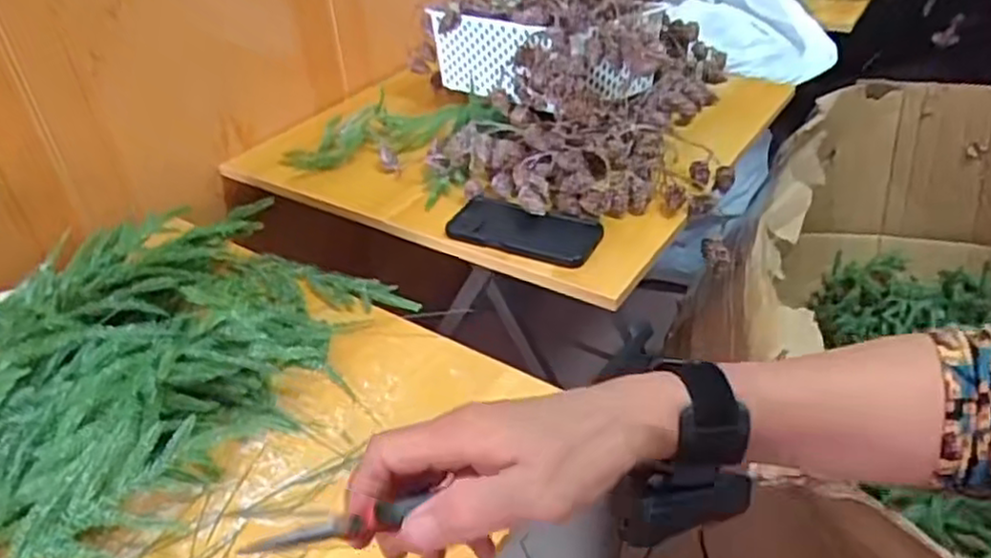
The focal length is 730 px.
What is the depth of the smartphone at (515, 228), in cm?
82.4
